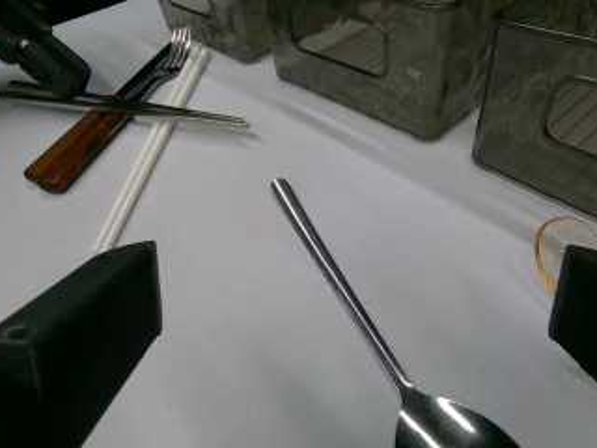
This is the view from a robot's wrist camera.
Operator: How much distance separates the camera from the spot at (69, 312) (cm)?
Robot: 6.3
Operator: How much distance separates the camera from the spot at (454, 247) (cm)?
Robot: 18.3
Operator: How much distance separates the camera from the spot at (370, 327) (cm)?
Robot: 16.2
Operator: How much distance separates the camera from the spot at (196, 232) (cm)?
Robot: 21.7
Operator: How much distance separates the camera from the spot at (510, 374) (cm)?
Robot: 14.2
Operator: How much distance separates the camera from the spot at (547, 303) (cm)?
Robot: 15.7
